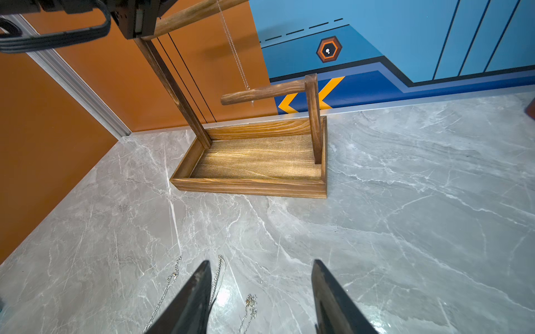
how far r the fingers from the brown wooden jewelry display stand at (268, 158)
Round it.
12 inches.
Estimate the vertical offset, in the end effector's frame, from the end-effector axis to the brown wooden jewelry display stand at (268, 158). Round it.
Down: 3 inches.
